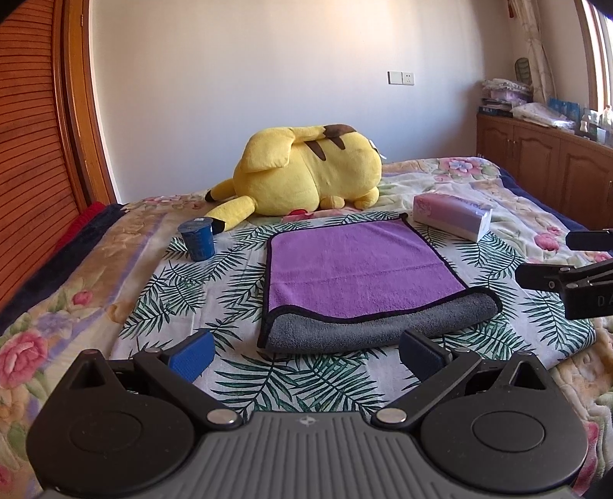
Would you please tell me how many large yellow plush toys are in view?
There is one large yellow plush toy in view.
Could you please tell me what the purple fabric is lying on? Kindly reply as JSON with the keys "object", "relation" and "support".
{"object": "purple fabric", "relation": "on", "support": "leaf-print cloth"}
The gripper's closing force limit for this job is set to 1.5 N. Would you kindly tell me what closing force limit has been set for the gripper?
1.5 N
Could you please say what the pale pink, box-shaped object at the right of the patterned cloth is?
A pale pink box or package
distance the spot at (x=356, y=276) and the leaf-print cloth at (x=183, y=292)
Somewhere around 26.6 cm.
